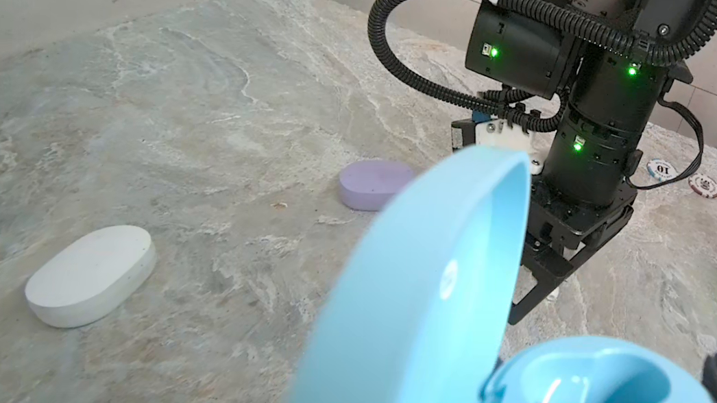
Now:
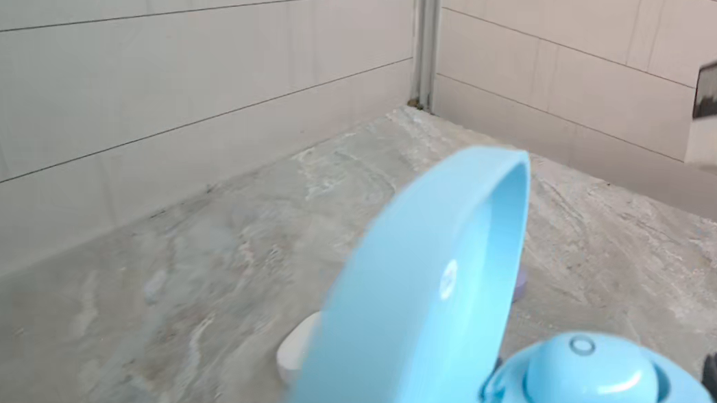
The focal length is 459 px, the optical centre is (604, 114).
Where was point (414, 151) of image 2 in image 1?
[280, 32]
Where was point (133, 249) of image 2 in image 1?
out of view
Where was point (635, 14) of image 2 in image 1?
out of view
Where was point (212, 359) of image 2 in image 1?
out of view
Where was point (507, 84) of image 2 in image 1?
out of view
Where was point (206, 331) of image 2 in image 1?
out of view
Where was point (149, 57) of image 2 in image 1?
out of view
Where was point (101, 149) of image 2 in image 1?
out of view
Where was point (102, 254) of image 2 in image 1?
out of view
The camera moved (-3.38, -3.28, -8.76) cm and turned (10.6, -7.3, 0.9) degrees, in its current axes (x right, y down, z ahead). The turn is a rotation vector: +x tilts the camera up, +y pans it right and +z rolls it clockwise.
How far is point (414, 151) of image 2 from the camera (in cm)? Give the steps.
Same point in image 1: (280, 32)
Lens distortion: small
Without the rotation = (280, 32) rotated by (-10.6, 7.3, -0.9) degrees = (364, 125)
Disparity in x = 364 - 414 = -50 px
Pixels from centre = 364 - 604 = -240 px
Depth = (focal length * move right - pixels from centre * move ahead) / disparity = (459 * (-3.38) - (-240) * (-8.76)) / (-50) = (-1551.42 - 2102.4) / (-50) = -3653.82 / (-50) = 73.1 cm
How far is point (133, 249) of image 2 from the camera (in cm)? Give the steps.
Same point in image 1: out of view, so can't triangulate
Estimated depth ~ 45.5 cm
